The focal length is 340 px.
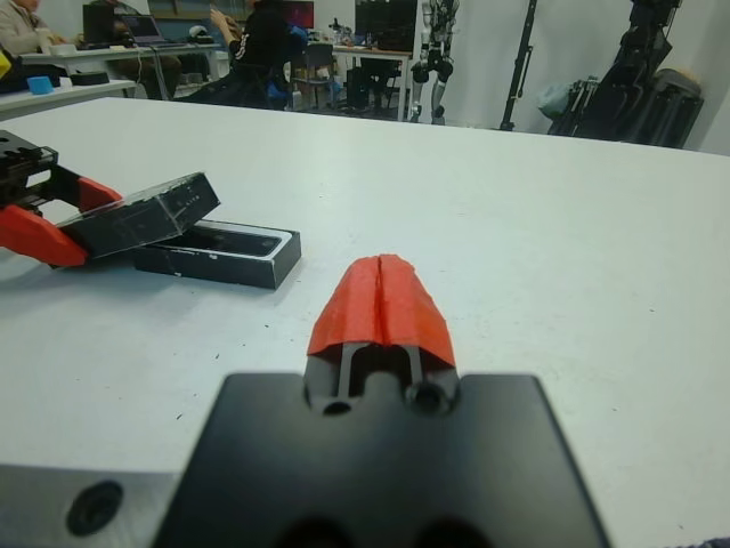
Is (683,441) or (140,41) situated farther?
(140,41)

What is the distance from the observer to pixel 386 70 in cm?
320.2

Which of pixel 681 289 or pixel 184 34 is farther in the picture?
pixel 184 34

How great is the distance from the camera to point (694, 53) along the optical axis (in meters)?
2.22

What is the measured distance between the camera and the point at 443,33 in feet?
7.53

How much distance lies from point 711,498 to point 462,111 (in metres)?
3.54

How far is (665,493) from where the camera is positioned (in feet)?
0.45

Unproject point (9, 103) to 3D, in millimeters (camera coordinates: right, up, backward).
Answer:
(-812, 426, -712)

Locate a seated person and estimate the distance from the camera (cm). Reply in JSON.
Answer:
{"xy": [265, 47], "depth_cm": 208.6}

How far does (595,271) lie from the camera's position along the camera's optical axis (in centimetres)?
26.5

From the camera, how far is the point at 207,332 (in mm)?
195

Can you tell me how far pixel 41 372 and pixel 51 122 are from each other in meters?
0.63

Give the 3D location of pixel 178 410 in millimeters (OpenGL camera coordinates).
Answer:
(-90, -52, -155)

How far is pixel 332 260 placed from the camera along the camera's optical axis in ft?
0.85

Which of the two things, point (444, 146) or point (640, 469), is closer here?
point (640, 469)

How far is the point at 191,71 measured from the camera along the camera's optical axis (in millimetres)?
2924

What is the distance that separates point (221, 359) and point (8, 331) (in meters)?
0.13

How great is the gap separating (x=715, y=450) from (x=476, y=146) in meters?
0.49
